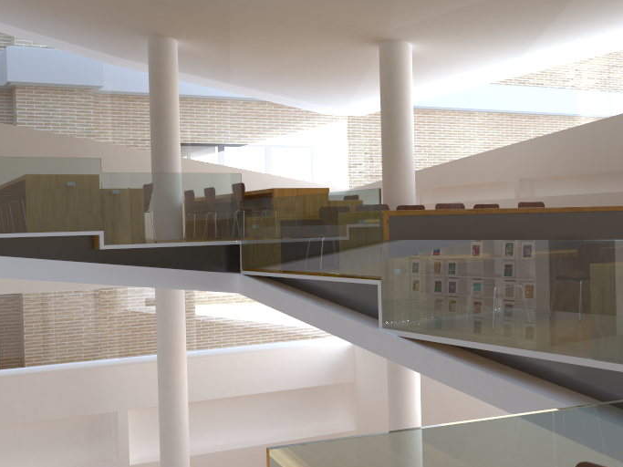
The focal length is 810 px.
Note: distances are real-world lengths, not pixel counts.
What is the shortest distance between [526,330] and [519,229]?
2.28 meters

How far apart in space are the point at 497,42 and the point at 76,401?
8261 millimetres

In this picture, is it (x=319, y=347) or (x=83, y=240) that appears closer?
(x=83, y=240)

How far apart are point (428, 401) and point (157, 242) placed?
247 inches

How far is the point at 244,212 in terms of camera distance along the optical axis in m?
9.11

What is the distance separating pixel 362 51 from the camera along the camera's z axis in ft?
36.8

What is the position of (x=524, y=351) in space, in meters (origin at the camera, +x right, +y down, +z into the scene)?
(1.49, 0.83, 5.72)

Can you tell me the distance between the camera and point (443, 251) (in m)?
6.39

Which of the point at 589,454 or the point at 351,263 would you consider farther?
the point at 351,263

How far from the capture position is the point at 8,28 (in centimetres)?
1244

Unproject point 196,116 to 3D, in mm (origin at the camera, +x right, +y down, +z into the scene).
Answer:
(-1990, -2028, 13932)

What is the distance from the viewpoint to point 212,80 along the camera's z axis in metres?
14.1

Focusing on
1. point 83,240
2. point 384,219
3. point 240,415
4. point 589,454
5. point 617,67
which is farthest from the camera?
point 240,415

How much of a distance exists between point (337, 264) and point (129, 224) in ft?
7.93

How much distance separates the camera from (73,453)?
42.9 ft

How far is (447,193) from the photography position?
12941 mm

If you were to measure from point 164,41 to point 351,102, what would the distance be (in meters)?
4.18

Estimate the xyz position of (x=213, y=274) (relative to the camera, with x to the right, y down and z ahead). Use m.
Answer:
(-1.10, 0.46, 9.06)

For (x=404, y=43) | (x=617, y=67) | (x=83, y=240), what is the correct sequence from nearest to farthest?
(x=83, y=240) → (x=617, y=67) → (x=404, y=43)

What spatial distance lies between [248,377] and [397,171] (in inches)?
210

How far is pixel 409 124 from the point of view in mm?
10604

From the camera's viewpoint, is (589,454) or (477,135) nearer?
(589,454)

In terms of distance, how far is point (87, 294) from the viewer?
13008 mm
